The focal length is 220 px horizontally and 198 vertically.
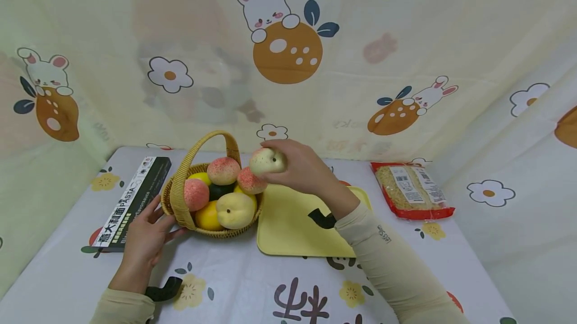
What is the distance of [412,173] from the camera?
26.83 inches

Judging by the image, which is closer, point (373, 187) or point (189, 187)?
point (189, 187)

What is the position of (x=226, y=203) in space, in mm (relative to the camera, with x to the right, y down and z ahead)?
(-106, 92, 442)

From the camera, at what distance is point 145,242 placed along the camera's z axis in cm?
38.9

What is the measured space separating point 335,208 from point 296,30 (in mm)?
350

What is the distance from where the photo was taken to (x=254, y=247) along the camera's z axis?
50.5cm

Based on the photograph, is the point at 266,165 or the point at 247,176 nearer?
the point at 266,165

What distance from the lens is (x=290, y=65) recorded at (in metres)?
0.446

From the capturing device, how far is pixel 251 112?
22.30 inches

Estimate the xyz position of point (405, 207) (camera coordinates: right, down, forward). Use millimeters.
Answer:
(347, 138, 610)

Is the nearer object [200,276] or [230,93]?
[200,276]

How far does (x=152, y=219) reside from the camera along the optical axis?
46.2cm

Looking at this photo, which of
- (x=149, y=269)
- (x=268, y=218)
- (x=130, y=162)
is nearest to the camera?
(x=149, y=269)

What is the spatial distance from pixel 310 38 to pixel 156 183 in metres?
0.522

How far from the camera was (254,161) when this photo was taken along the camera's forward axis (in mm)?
413

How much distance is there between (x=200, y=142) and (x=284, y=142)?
14.6 centimetres

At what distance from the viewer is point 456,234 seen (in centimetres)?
59.9

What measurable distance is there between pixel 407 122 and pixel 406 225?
1.016ft

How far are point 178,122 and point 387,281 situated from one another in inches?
24.19

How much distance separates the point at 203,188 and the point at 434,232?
0.606 meters

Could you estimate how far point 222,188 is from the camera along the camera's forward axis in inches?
21.69

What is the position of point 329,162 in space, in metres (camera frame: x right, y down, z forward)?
(0.167, 0.000, 0.736)

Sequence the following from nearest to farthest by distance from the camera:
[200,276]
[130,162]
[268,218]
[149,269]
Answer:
1. [149,269]
2. [200,276]
3. [268,218]
4. [130,162]
